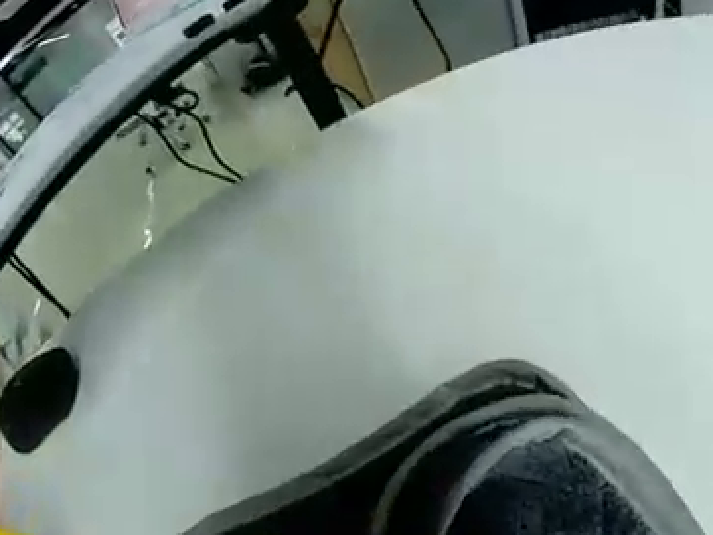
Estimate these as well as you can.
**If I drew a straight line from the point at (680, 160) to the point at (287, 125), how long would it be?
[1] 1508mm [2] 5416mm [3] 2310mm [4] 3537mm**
3

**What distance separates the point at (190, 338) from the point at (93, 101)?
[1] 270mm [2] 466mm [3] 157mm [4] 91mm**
3

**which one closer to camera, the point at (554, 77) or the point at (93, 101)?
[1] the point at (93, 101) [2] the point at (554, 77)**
1

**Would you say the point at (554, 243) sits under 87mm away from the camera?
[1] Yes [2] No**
2

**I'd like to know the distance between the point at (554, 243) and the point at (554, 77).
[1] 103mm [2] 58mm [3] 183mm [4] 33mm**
3

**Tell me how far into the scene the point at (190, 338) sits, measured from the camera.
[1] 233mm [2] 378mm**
1

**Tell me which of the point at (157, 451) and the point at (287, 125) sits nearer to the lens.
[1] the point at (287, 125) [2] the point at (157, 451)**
2

